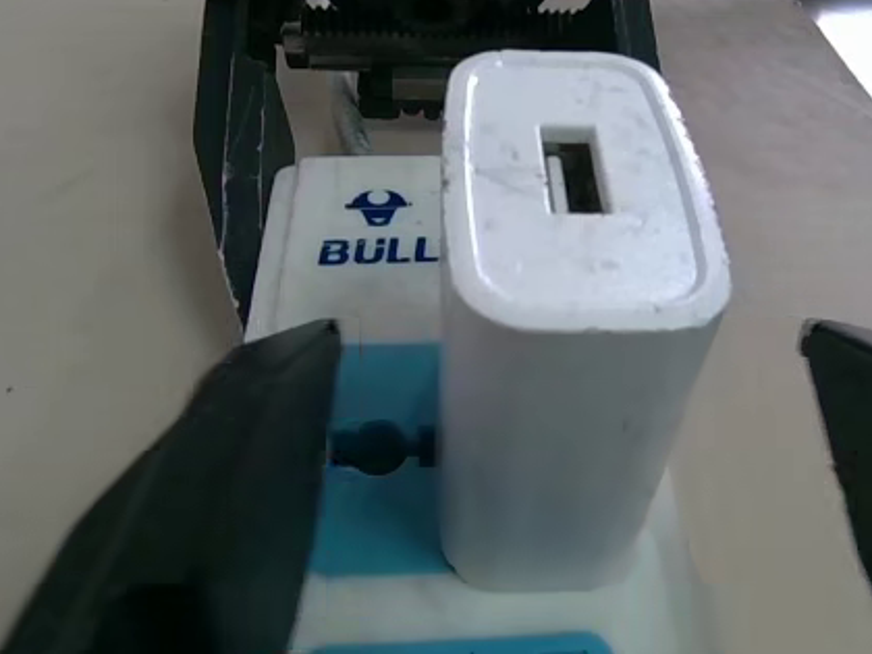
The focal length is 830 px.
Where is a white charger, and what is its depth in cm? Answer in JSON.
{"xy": [584, 324], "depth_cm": 6.6}
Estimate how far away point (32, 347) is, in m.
0.16
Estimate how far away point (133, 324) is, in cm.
16.5
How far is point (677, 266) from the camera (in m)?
0.07
